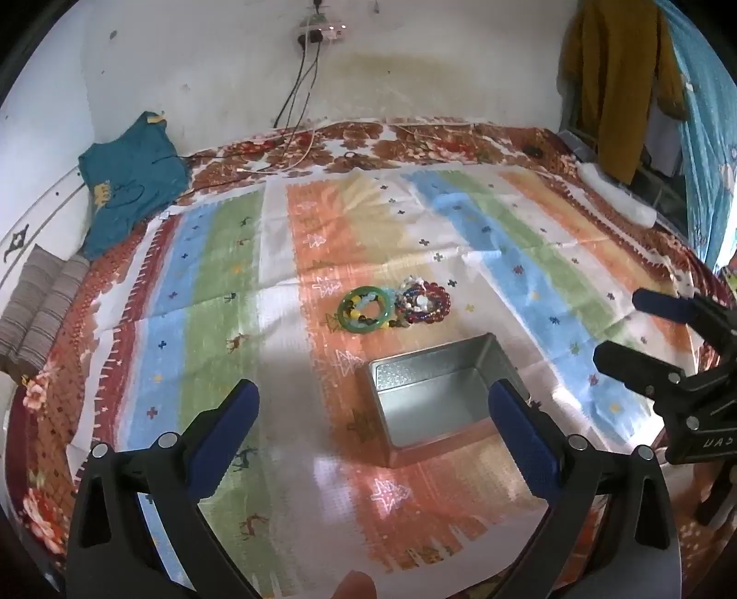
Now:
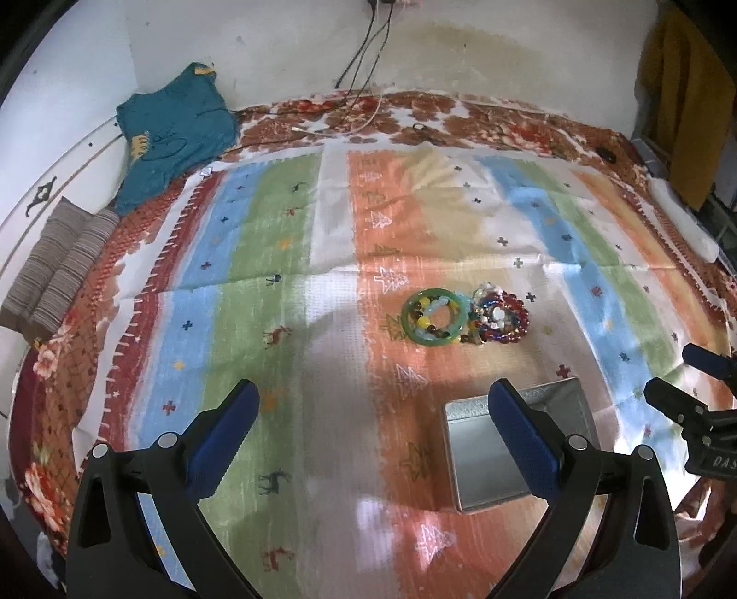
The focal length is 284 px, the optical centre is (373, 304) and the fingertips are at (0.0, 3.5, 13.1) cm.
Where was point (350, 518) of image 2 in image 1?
[311, 479]
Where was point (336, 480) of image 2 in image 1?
[296, 449]
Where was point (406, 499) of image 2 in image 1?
[357, 457]
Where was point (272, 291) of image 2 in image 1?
[230, 307]
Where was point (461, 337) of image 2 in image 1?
[389, 322]
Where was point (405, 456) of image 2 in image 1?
[351, 421]
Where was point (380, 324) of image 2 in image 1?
[320, 321]
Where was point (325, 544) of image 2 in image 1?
[293, 506]
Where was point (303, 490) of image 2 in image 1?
[269, 462]
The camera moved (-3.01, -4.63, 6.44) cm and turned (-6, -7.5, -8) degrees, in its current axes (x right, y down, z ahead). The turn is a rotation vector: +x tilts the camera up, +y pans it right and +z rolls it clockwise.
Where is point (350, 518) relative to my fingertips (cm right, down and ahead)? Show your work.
Match in image 1: (311, 479)
Lens distortion: too large to triangulate
Estimated depth ≈ 18.9 cm
Right of the camera ≈ -1.9 cm
Down from the camera ≈ 18.1 cm
Offset = (right, down, depth) − fingertips = (-1.9, 18.1, 18.9) − (0.0, 3.5, 13.1) = (-1.9, 14.6, 5.8) cm
If I closed now, would that point be between the fingertips? no
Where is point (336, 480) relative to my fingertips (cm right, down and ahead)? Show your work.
Match in image 1: (296, 449)
Lens distortion: too large to triangulate
Estimated depth ≈ 21.3 cm
Right of the camera ≈ -3.2 cm
Down from the camera ≈ 15.5 cm
Offset = (right, down, depth) − fingertips = (-3.2, 15.5, 21.3) − (0.0, 3.5, 13.1) = (-3.2, 12.0, 8.2) cm
If I closed now, would that point be between the fingertips? no
